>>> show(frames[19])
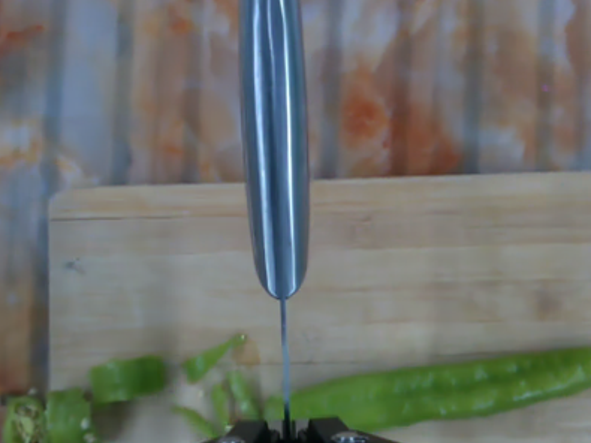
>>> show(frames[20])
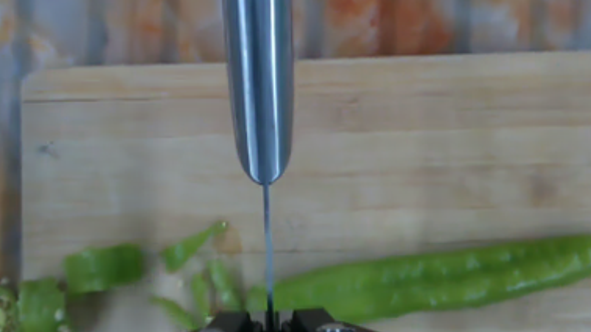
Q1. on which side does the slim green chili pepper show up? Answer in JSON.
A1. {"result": "left"}

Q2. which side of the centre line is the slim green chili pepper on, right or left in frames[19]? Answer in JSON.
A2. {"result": "left"}

